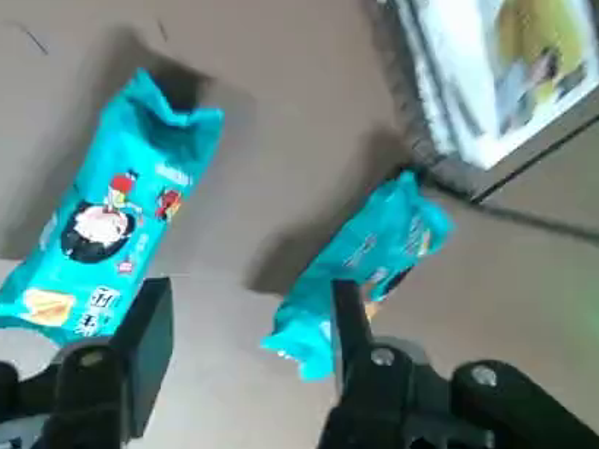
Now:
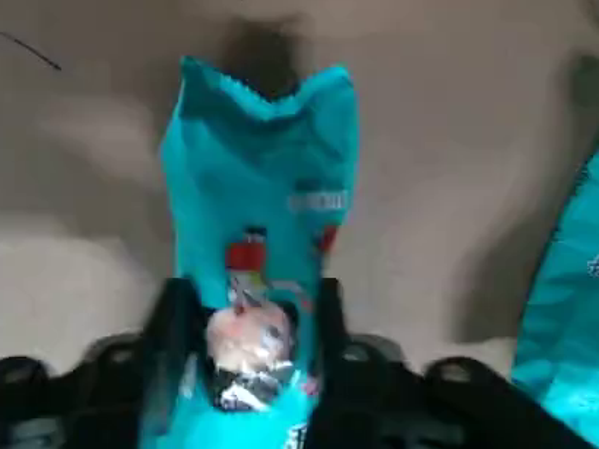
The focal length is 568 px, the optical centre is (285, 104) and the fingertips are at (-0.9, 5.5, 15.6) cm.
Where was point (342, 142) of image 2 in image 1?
[202, 151]
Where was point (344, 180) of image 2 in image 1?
[194, 171]
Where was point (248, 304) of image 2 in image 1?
[111, 209]
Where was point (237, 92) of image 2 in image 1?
[159, 99]
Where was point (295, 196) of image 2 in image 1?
[163, 167]
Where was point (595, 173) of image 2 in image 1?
[367, 205]
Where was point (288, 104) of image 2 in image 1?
[182, 119]
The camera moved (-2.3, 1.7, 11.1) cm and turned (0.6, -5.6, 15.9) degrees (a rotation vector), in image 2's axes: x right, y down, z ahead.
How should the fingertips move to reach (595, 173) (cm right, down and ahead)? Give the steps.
Same point in image 1: (367, 205)
Lens distortion: small
Corrected for the turn = (367, 205) rotated by (-0.6, 5.6, -15.9) degrees = (450, 179)
Shift in x = 450 - 595 = -145 px
Pixels from centre = 450 - 285 = 165 px
Depth = (focal length × move right - pixels from centre × move ahead) / shift = (568 × (-2.3) - 165 × 11.1) / (-145) = (-1306.4 - 1831.5) / (-145) = -3137.9 / (-145) = 21.6 cm
Right of the camera ≈ 11.9 cm
Down from the camera ≈ 2.6 cm
From the fingertips = (right, down, depth) - fingertips = (11.9, 2.6, 21.6) - (-0.9, 5.5, 15.6) = (12.8, -2.9, 6.0) cm
Is that point where the fingertips would close? no
